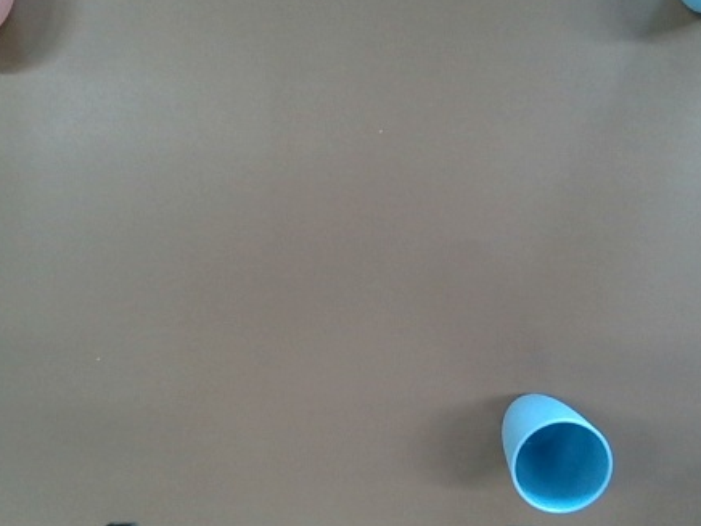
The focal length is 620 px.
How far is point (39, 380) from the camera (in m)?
0.595
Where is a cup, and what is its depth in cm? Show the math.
Position in the image: (560, 457)
Opposite edges: (506, 410), (595, 499)
Span in pixels = sqrt((595 - 506)^2 + (499 - 410)^2) = 126 px
True span: about 10.8 cm
Depth = focal length * true span / span in pixels = 620 * 10.8 / 126 = 53.1 cm
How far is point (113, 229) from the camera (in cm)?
56.5
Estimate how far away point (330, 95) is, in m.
0.538
